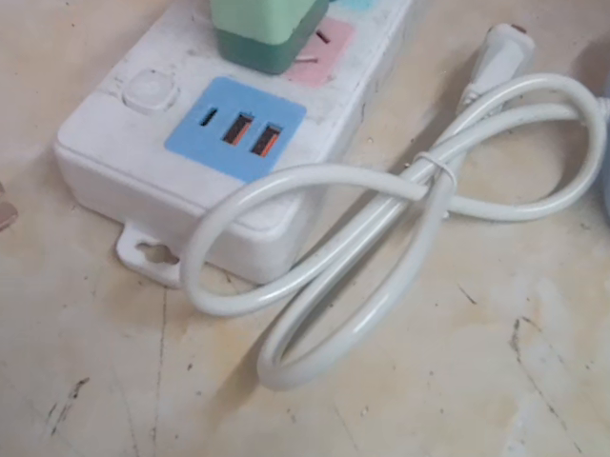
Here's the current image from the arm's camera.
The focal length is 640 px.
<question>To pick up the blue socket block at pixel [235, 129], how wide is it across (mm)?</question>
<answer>About 33 mm</answer>
